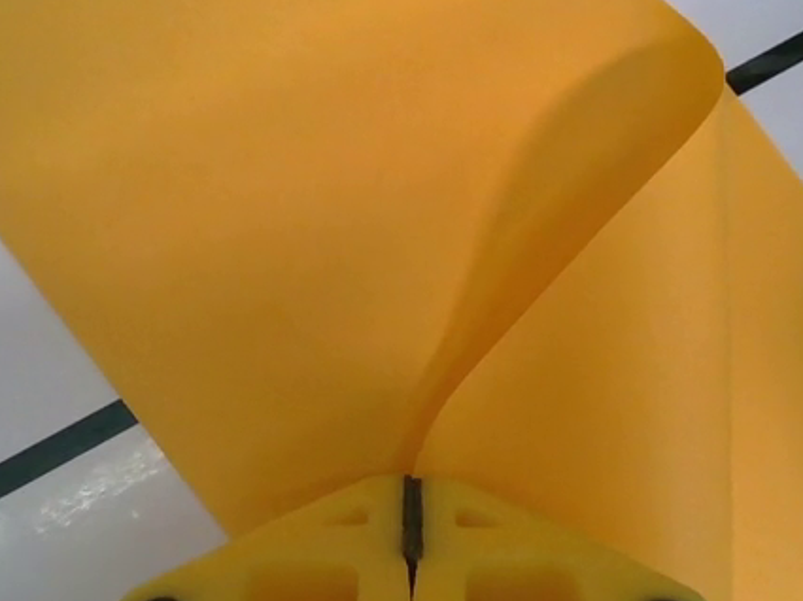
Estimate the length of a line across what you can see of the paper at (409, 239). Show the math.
Actual size ≈ 9.6 cm
Opposite edges: (155, 435), (689, 26)
Apparent size = √((689 - 155)² + (435 - 26)²) = 673 px
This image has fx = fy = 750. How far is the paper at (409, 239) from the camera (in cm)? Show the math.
Depth = focal length × actual size / apparent size = 750 × 9.6 / 673 = 10.7 cm
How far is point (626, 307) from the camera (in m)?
0.10
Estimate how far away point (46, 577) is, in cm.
9.4
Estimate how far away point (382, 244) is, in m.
0.10
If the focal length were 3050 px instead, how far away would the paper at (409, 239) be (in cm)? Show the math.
Depth = focal length × actual size / apparent size = 3050 × 9.6 / 673 = 43.5 cm
